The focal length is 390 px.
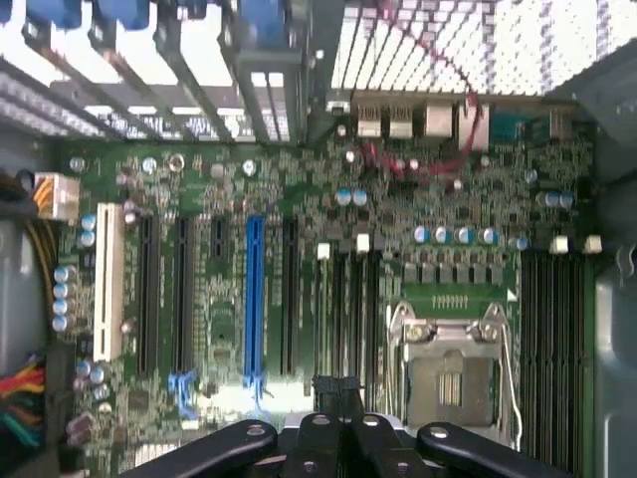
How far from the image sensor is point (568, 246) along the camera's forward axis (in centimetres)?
22.2

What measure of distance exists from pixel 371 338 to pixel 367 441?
0.470ft

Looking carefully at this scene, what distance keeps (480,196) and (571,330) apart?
3.87 inches

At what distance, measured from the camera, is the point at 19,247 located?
206mm

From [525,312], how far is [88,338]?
256 millimetres

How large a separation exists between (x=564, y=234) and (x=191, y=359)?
0.767 feet

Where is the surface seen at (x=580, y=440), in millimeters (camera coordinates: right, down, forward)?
(159, 119, 234)

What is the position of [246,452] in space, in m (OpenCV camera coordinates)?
(-0.015, 0.045, 0.084)

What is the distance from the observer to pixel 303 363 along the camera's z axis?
0.754ft

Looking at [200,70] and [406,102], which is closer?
[200,70]

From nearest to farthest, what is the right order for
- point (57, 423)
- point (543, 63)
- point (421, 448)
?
point (421, 448), point (543, 63), point (57, 423)

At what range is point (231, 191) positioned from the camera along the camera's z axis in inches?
9.13

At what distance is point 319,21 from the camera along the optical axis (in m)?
0.137

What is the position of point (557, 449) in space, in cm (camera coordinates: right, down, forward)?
(14.4, 12.3, 23.2)

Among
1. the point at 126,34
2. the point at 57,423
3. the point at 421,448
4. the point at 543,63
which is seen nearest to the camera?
the point at 421,448

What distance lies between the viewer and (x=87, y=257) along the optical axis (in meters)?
0.223

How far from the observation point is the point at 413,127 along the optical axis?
224 millimetres

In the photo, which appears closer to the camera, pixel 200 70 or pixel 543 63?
pixel 200 70

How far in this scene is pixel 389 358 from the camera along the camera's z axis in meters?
0.231

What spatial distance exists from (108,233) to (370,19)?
0.170m

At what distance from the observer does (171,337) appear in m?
0.228

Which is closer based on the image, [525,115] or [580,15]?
[580,15]

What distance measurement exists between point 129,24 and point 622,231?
26.0cm
